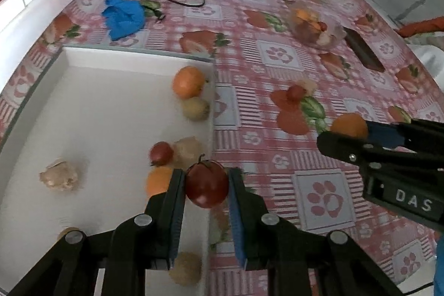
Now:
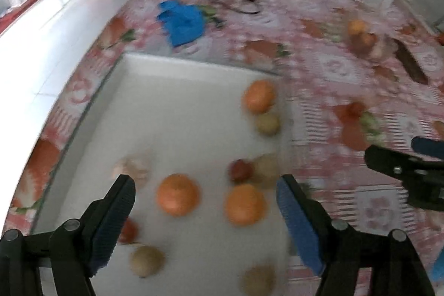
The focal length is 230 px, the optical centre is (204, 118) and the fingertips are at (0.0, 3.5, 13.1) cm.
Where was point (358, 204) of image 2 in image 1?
[298, 188]
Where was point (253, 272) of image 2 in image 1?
[179, 259]
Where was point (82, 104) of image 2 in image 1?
[24, 96]
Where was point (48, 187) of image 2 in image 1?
out of view
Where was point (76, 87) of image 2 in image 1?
[19, 82]
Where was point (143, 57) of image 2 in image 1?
[81, 49]
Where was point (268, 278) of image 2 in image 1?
[195, 266]
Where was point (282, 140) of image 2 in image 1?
[210, 124]
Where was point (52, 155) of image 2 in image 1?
out of view
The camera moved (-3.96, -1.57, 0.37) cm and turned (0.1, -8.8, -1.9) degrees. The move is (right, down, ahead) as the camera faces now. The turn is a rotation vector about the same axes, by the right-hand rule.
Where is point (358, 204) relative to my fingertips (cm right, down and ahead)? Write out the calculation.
Same point in image 1: (298, 188)
Lens distortion: too large to triangulate
Depth by eye ~ 19.6 cm
Right of the camera ~ 16.7 cm
Down from the camera ~ 9.3 cm
Offset = (right, down, depth) - fingertips = (16.7, 9.3, 19.6) - (0.0, 3.5, 13.1) = (16.7, 5.8, 6.5) cm
Between the fingers? no
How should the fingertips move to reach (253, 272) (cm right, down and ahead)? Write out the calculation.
Same point in image 1: (179, 259)
Lens distortion: too large to triangulate
Depth by eye ~ 15.1 cm
Right of the camera ~ 3.9 cm
Down from the camera ~ 12.3 cm
Offset = (right, down, depth) - fingertips = (3.9, 12.3, 15.1) - (0.0, 3.5, 13.1) = (3.9, 8.8, 2.0) cm
Between the fingers? no
